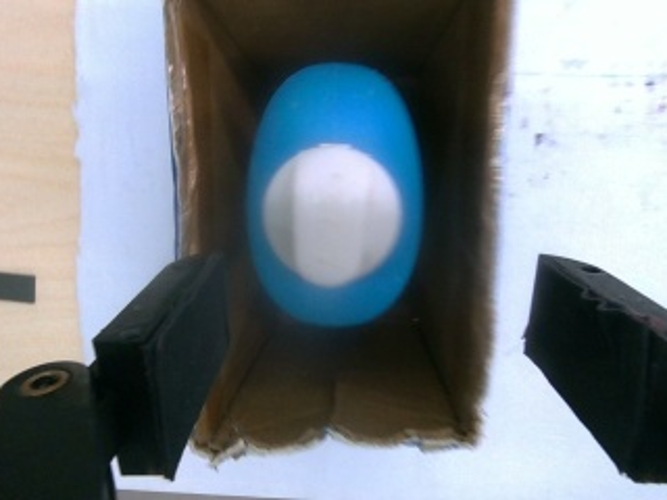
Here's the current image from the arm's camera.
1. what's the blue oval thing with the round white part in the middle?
it looks like a bottle with a cap, seen from the top.
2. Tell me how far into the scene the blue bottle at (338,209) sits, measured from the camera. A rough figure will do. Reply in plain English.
10 cm, roughly.
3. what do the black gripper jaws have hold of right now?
they aren't holding anything, the jaws are open with a gap between them.
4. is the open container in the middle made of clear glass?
no, it's brown cardboard
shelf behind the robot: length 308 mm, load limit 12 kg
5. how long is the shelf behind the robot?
308 mm
